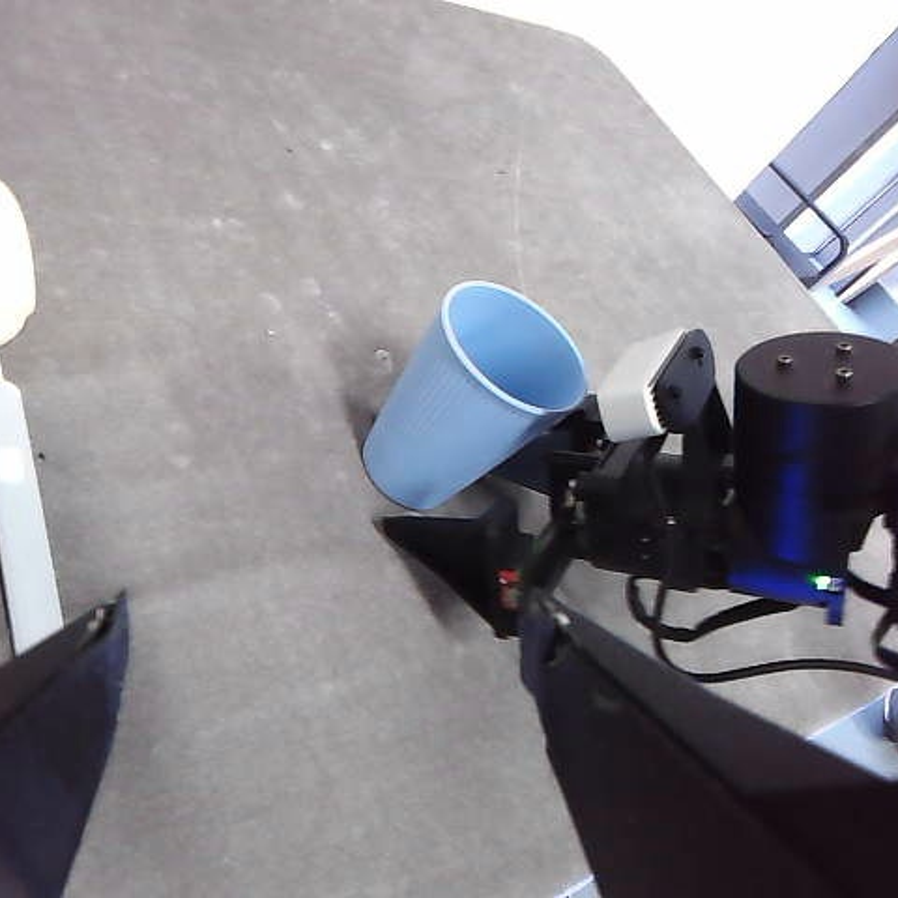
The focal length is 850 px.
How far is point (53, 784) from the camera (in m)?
0.102
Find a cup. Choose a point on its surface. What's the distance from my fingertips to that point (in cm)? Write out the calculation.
Where the fingertips would meet: pixel (327, 621), depth: about 13.3 cm
Cup: pixel (466, 401), depth: about 38.8 cm
Forward = object depth - fingertip depth = 38.8 - 13.3 = 25.5 cm
Right of the fingertips: about 6.4 cm
Down from the fingertips: about -4.9 cm
Total distance = sqrt(forward^2 + right^2 + down^2) = sqrt(25.5^2 + 6.4^2 + (-4.9)^2) = 26.7 cm
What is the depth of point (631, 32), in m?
1.109
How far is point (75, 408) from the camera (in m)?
0.405
